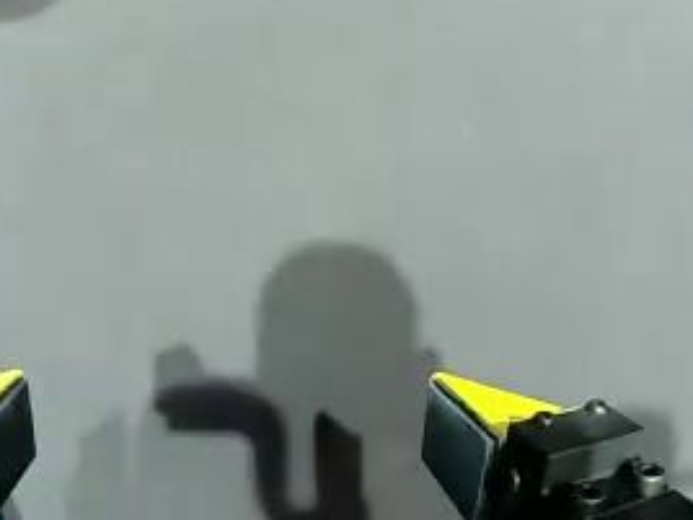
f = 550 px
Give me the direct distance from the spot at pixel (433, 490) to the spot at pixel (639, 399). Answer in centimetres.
I'd say 12.3 cm.
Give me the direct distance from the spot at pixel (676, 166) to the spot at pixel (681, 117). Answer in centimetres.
I'd say 3.4 cm.
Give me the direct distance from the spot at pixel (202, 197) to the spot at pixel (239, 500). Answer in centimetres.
I'd say 14.3 cm.
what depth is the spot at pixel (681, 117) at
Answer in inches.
The spot at pixel (681, 117) sits about 11.4 in away.
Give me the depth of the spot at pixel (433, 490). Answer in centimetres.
That's 24.3 cm.
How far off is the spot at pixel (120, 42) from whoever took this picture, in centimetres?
25.5 cm.
